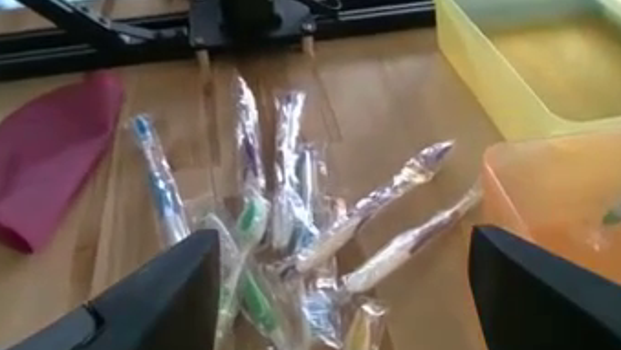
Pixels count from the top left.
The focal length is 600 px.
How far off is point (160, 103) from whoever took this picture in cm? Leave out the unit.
53
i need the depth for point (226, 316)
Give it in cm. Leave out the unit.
34
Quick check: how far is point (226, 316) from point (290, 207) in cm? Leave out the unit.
8
